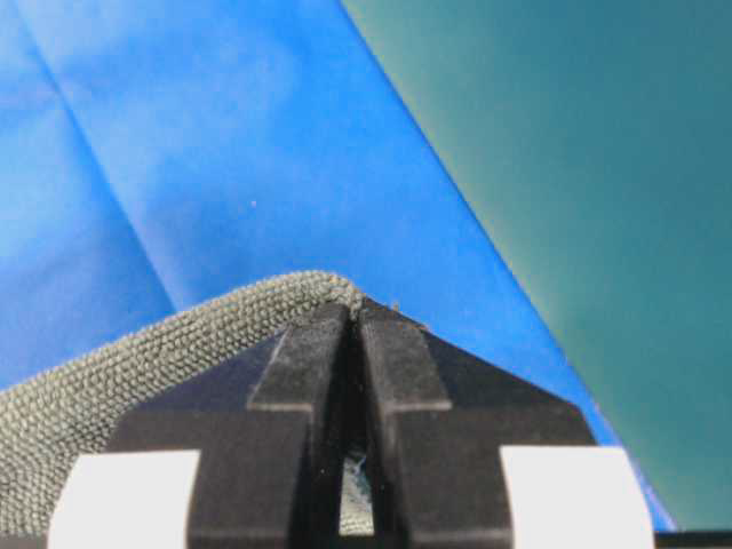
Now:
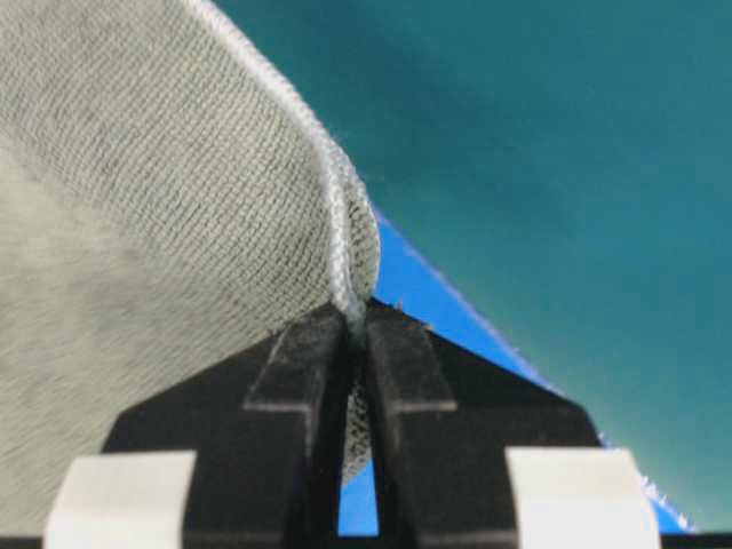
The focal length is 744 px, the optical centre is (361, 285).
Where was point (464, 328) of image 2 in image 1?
out of view
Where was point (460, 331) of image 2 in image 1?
out of view
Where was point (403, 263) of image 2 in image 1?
out of view
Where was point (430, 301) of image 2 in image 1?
out of view
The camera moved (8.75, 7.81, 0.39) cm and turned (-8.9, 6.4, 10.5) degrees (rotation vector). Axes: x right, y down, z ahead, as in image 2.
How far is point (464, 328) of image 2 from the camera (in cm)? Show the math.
Same point in image 1: out of view, so can't triangulate
Depth by eye ≈ 28.4 cm
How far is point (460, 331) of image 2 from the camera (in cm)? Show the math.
Same point in image 1: out of view, so can't triangulate
Depth by eye ≈ 28.3 cm
